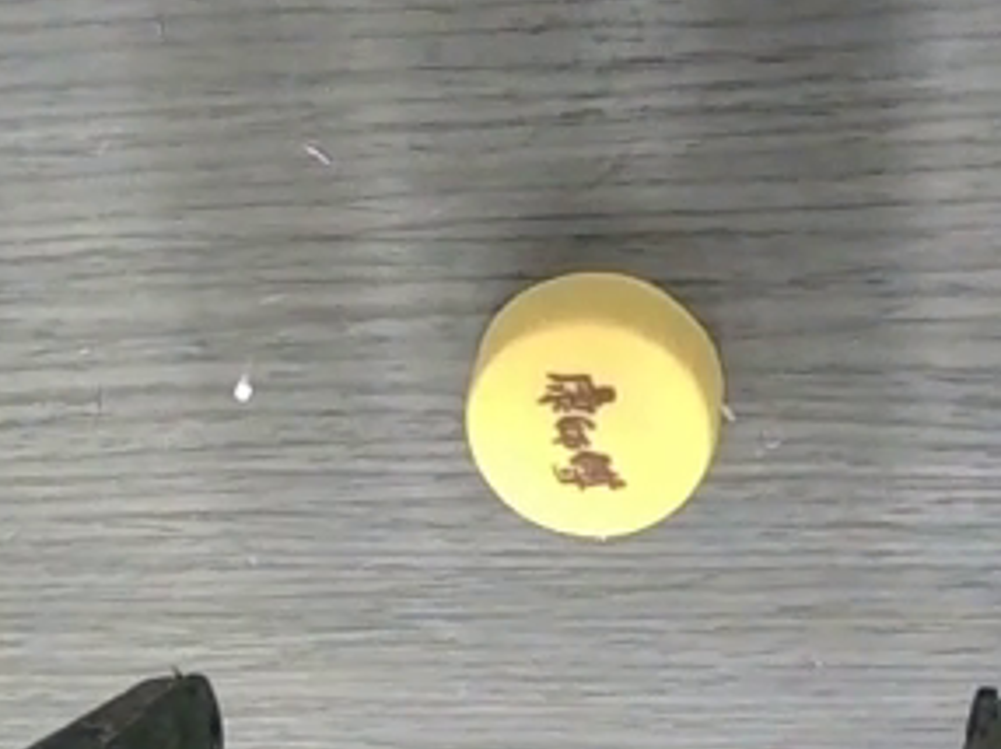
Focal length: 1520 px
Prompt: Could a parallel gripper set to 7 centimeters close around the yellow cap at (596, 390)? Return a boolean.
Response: true

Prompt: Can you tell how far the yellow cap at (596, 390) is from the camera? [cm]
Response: 17.2 centimeters

